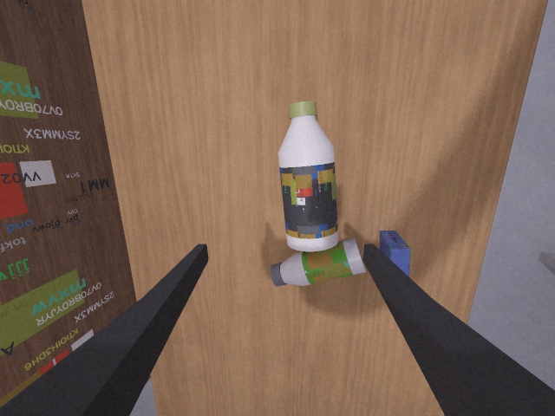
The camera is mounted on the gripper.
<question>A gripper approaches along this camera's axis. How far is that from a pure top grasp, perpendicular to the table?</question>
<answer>19°</answer>
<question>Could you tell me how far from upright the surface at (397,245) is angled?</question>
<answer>2°</answer>
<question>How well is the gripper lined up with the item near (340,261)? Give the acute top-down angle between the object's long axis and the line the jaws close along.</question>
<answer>21°</answer>
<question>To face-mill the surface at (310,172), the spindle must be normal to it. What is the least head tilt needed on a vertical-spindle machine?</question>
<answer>12°</answer>
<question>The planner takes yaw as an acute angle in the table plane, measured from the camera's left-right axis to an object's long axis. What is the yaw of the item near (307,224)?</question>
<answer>84°</answer>
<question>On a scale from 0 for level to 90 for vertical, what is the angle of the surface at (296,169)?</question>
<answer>16°</answer>
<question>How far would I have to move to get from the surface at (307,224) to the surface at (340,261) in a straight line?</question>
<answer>7 cm</answer>
